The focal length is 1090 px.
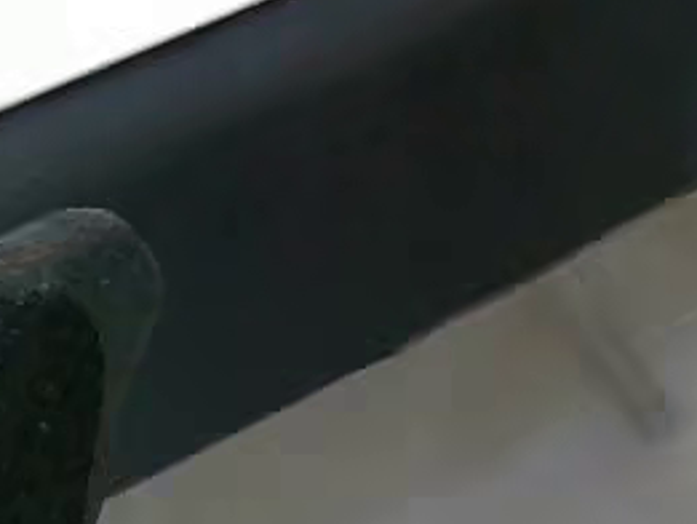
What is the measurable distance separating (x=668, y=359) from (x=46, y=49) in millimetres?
768

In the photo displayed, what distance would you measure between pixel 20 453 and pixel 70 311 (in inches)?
0.48

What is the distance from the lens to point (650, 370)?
2.943ft

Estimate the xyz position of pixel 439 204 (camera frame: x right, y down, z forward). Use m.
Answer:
(0.022, -0.014, 0.262)

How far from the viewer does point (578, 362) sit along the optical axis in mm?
912

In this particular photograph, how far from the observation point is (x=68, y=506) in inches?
3.17

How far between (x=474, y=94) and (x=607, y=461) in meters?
0.678

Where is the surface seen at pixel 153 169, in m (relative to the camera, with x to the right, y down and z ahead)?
(-0.039, -0.019, 0.221)

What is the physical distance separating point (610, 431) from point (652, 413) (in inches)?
1.49

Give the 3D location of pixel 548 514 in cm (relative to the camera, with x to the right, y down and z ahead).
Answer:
(15.4, 19.1, 85.7)

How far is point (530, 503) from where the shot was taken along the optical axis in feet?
2.827

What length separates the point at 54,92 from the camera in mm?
215

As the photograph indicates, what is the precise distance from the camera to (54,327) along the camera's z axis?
3.14 inches

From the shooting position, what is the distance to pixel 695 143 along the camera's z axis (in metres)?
0.286

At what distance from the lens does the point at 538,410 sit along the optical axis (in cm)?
89.5

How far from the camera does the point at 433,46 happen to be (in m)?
0.227
